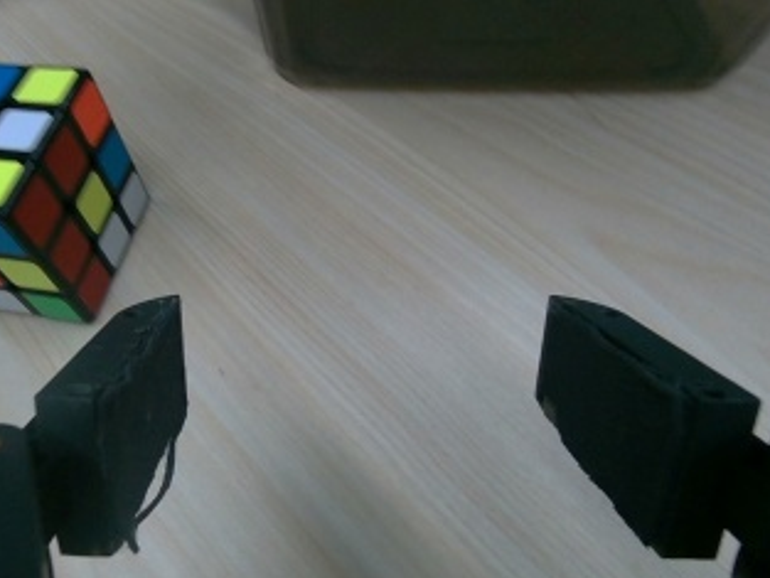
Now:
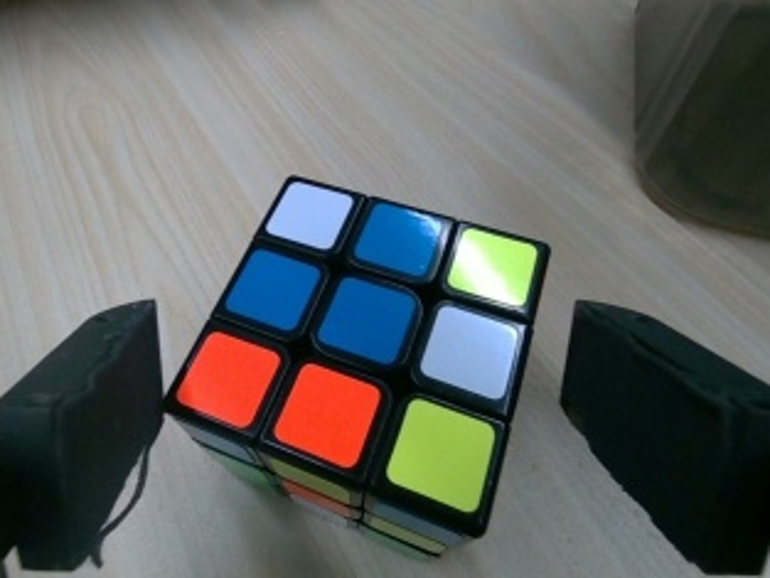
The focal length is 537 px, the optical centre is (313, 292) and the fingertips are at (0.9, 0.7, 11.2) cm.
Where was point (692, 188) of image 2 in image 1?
[299, 56]
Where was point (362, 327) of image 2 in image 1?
out of view
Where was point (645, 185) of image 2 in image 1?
[275, 66]
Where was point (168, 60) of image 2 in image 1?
out of view
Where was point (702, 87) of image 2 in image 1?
out of view
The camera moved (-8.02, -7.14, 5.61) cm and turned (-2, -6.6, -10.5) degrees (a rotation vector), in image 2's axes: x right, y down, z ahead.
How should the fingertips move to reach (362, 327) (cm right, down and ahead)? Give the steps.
Match in image 1: out of view, so can't triangulate
Estimated depth ≈ 9.6 cm
Right of the camera = (x - centre x) × depth / focal length = (362 - 313) × 9.6 / 537 = 0.9 cm
Down from the camera = (y - centre y) × depth / focal length = (327 - 292) × 9.6 / 537 = 0.6 cm
From the fingertips = (right, down, depth) - fingertips = (0.9, 0.6, 9.6) - (0.9, 0.7, 11.2) = (0.0, -0.1, -1.6) cm
If I closed now, would that point be between the fingertips? yes
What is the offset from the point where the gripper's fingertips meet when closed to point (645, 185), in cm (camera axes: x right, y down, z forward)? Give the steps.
Match in image 1: (275, 66)
Lens distortion: small
With the camera's turn undone = (275, 66) rotated by (2, 6.6, 10.5) degrees = (381, 45)
Disparity in x = 381 - 645 = -264 px
Pixels from centre = 381 - 313 = 68 px
Depth = (focal length × move right - pixels from centre × move ahead) / disparity = (537 × (-8.02) - 68 × 5.61) / (-264) = (-4306.74 - 381.48) / (-264) = -4688.22 / (-264) = 17.8 cm
Right of the camera = (x - centre x) × depth / focal length = (645 - 313) × 17.8 / 537 = 11.0 cm
Down from the camera = (y - centre y) × depth / focal length = (185 - 292) × 17.8 / 537 = -3.5 cm
From the fingertips = (right, down, depth) - fingertips = (11.0, -3.5, 17.8) - (0.9, 0.7, 11.2) = (10.1, -4.2, 6.6) cm
If I closed now, would that point be between the fingertips? no
